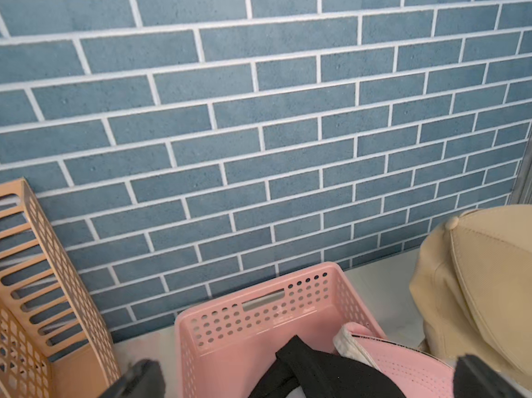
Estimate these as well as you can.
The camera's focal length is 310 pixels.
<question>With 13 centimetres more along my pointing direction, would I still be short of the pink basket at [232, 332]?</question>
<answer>yes</answer>
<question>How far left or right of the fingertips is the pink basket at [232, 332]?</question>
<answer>left by 11.4 centimetres</answer>
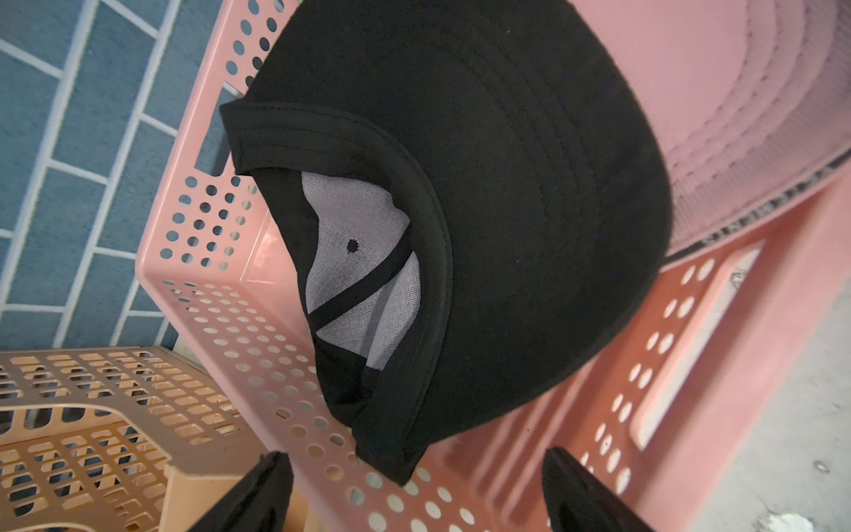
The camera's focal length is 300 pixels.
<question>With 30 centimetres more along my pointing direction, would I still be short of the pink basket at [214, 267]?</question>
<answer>no</answer>
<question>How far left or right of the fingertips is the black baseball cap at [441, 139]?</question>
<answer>right by 1.0 centimetres</answer>
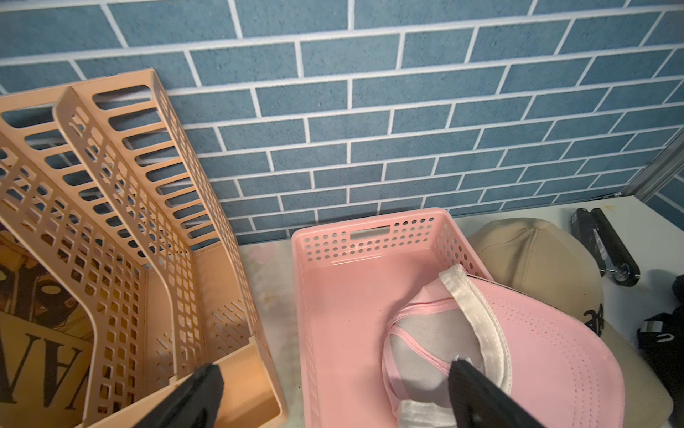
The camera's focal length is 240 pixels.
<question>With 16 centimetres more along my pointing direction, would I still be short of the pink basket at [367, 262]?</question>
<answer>yes</answer>
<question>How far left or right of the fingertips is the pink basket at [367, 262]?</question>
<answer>right by 5.8 centimetres</answer>
